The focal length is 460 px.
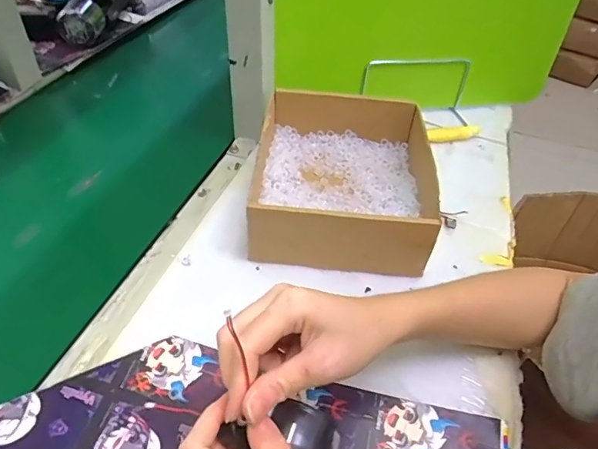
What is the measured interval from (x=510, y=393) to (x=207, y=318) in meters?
0.26

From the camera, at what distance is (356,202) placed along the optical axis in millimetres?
493

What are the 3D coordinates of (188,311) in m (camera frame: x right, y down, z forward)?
(-0.097, 0.076, 0.407)

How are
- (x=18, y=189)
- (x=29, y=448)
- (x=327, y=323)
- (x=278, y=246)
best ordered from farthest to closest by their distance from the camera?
(x=18, y=189)
(x=278, y=246)
(x=29, y=448)
(x=327, y=323)

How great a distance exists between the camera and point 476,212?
0.50 meters

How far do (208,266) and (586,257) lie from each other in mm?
861

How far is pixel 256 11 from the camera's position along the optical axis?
47.3 cm

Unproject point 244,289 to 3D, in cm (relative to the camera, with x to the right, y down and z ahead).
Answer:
(-4.9, 5.9, 42.0)

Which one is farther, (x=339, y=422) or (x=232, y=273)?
(x=232, y=273)

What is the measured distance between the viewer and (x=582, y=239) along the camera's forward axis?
0.92 meters

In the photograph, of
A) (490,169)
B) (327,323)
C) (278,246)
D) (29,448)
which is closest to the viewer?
(327,323)

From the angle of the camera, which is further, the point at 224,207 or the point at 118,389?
the point at 224,207

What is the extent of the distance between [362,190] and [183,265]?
0.676 ft

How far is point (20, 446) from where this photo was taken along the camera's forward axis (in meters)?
0.31

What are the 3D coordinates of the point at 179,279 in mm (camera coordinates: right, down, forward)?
(-109, 51, 424)

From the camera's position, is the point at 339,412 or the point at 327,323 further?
the point at 339,412

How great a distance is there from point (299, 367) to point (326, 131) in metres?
0.37

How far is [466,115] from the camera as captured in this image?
63.8 cm

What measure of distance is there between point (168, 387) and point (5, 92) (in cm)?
51.5

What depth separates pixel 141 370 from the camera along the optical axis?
349 millimetres

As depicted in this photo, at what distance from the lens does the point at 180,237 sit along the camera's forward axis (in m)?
0.47

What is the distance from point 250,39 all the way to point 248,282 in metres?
0.26

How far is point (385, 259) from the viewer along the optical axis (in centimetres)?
42.4
